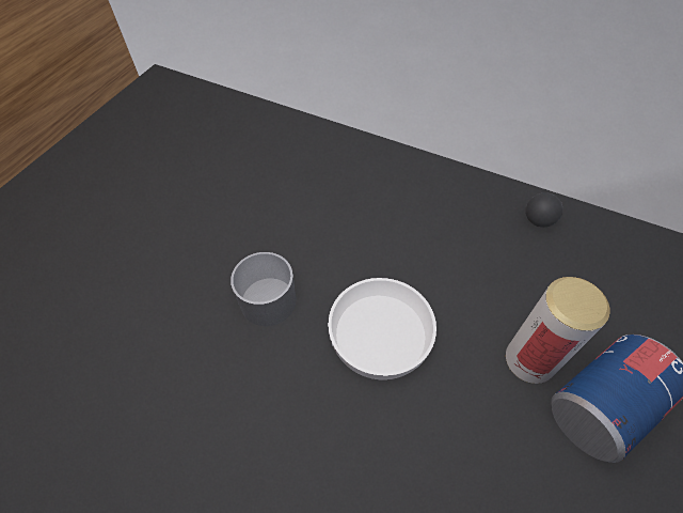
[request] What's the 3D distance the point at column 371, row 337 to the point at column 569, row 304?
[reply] around 0.209 m
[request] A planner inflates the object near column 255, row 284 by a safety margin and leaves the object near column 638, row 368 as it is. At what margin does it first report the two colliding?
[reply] around 0.285 m
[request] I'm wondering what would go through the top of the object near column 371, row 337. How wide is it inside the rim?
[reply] around 0.110 m
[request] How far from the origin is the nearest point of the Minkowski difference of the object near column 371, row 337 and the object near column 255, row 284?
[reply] around 0.047 m
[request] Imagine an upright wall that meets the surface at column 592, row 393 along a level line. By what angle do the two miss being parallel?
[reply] around 62°
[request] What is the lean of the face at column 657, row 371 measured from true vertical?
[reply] around 83°
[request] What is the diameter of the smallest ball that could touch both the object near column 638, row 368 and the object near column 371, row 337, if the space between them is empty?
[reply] around 0.123 m
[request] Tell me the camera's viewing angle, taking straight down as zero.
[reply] around 35°
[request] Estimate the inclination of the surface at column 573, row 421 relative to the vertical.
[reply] around 0°
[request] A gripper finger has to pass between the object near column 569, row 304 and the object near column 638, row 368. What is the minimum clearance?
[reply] around 0.014 m
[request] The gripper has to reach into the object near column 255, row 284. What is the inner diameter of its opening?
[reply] around 0.063 m
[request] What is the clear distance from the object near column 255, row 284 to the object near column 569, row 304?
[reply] around 0.242 m
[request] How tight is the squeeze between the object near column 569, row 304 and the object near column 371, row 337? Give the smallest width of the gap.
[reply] around 0.080 m
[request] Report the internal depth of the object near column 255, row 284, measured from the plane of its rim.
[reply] around 0.051 m
